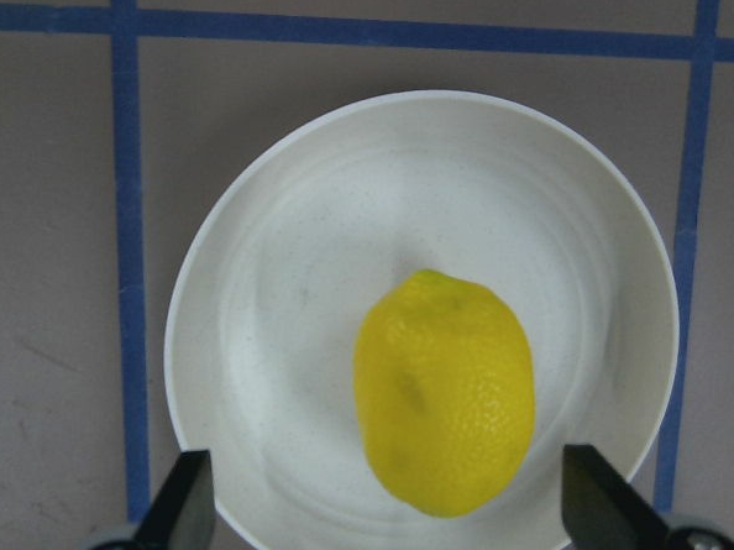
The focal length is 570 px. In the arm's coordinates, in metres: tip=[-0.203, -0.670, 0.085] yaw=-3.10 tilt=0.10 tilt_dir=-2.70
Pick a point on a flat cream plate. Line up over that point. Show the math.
Flat cream plate: at (289, 329)
Where the gripper would land: (367, 418)
Offset right in the image ≈ -0.026 m
Offset up in the image ≈ 0.022 m
Image right, in the arm's axes = (cos(yaw), sin(yaw)) = (cos(-3.10), sin(-3.10)) = (-0.999, -0.042)
Image up, in the arm's axes = (-sin(yaw), cos(yaw)) = (0.042, -0.999)
Move = offset right × image right + offset up × image up = -0.026 × (-0.999, -0.042) + 0.022 × (0.042, -0.999) = (0.027, -0.021) m
Goal = tip + move = (-0.203, -0.670) + (0.027, -0.021) = (-0.176, -0.691) m
Distance to move = √(0.027² + (-0.021)²) = 0.034 m
Lined up to begin with (within 0.02 m)? 0.034 ≥ 0.02, so no
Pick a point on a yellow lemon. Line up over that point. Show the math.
Yellow lemon: at (442, 389)
Where the gripper would land: (367, 418)
Offset right in the image ≈ 0.022 m
Offset up in the image ≈ 0.013 m
Image right, in the arm's axes = (cos(yaw), sin(yaw)) = (cos(-3.10), sin(-3.10)) = (-0.999, -0.042)
Image up, in the arm's axes = (-sin(yaw), cos(yaw)) = (0.042, -0.999)
Move = offset right × image right + offset up × image up = 0.022 × (-0.999, -0.042) + 0.013 × (0.042, -0.999) = (-0.021, -0.014) m
Goal = tip + move = (-0.203, -0.670) + (-0.021, -0.014) = (-0.224, -0.684) m
Distance to move = √((-0.021)² + (-0.014)²) = 0.025 m
Lined up to begin with (within 0.02 m)? 0.025 ≥ 0.02, so no
